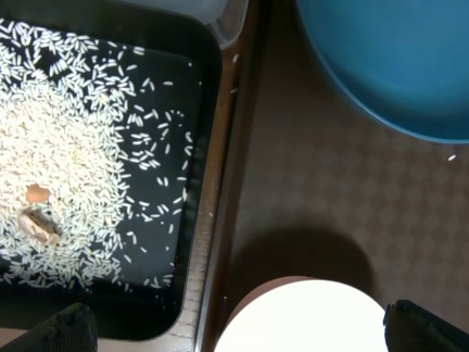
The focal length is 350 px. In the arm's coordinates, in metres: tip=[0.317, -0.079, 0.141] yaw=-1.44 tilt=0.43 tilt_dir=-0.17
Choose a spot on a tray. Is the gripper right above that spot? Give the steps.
Tray: pixel (135, 308)
Going straight down, the gripper lands at: (207, 235)
Error right in the picture ≈ -0.049 m
Error up in the picture ≈ -0.048 m
Picture right, in the arm's axes = (cos(yaw), sin(yaw)) = (cos(-1.44), sin(-1.44)) = (0.130, -0.991)
Picture up, in the arm's axes = (-sin(yaw), cos(yaw)) = (0.991, 0.130)
Move = error right · picture right + error up · picture up = -0.049 · (0.130, -0.991) + (-0.048) · (0.991, 0.130) = (-0.054, 0.042) m
New position = tip + move = (0.317, -0.079) + (-0.054, 0.042) = (0.263, -0.037) m
Distance to move = √((-0.054)² + 0.042²) = 0.068 m
Lined up (within 0.02 m)? 0.068 ≥ 0.02, so no
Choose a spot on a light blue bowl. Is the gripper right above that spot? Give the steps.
Light blue bowl: pixel (456, 68)
Going straight down, the gripper lands at: (207, 235)
Error right in the picture ≈ 0.178 m
Error up in the picture ≈ 0.119 m
Picture right, in the arm's axes = (cos(yaw), sin(yaw)) = (cos(-1.44), sin(-1.44)) = (0.130, -0.991)
Picture up, in the arm's axes = (-sin(yaw), cos(yaw)) = (0.991, 0.130)
Move = error right · picture right + error up · picture up = 0.178 · (0.130, -0.991) + 0.119 · (0.991, 0.130) = (0.141, -0.161) m
New position = tip + move = (0.317, -0.079) + (0.141, -0.161) = (0.458, -0.240) m
Distance to move = √(0.141² + (-0.161)²) = 0.214 m
Lined up (within 0.02 m)? 0.214 ≥ 0.02, so no
